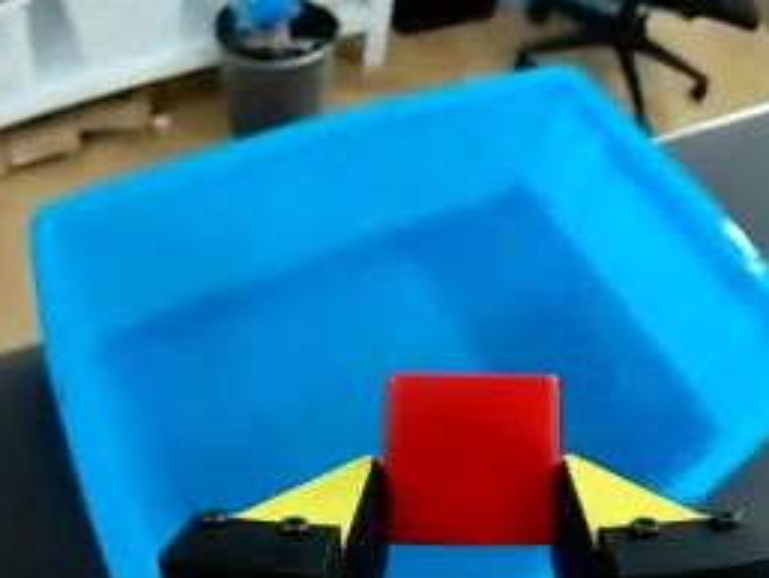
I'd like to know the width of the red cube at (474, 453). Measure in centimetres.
I'd estimate 3.2 centimetres.
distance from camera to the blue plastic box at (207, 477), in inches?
Looks like 7.6 inches.
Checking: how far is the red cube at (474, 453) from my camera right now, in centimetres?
Roughly 11.0 centimetres from the viewpoint.
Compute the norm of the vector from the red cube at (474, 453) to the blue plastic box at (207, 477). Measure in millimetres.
133 millimetres
